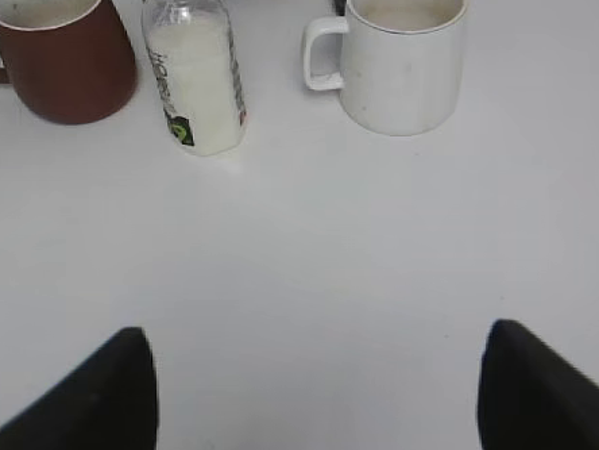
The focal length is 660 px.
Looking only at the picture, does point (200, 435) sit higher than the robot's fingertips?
no
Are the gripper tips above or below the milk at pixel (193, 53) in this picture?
below
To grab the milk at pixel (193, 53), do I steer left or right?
left
